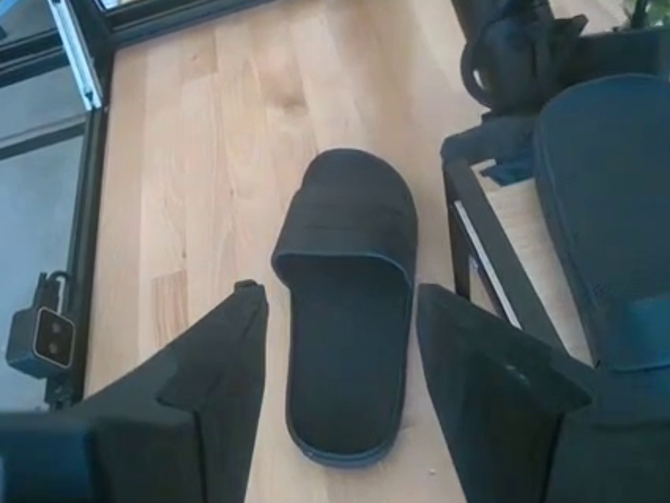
Q1. Could you estimate how far the lone slide located at [347, 298] is from the fingertips of the gripper?
(A) 27.7 centimeters (B) 10.2 centimeters (C) 16.8 centimeters
A1. A

